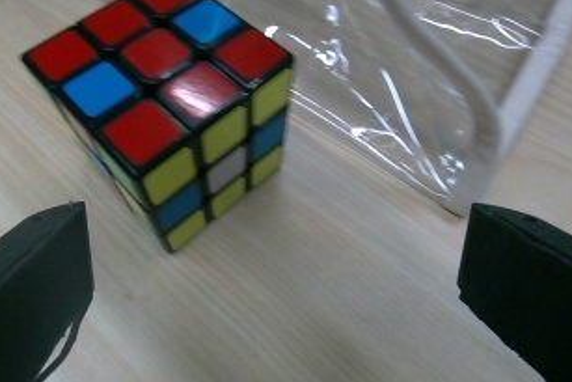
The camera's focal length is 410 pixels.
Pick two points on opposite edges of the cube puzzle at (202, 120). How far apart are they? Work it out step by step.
Actual span ≈ 7.3 cm
Endpoints: (115, 2), (251, 186)
Apparent span = √((251 − 115)² + (186 − 2)²) = 229 px
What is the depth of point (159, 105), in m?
0.10
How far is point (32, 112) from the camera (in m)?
0.18
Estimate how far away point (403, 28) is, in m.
0.20
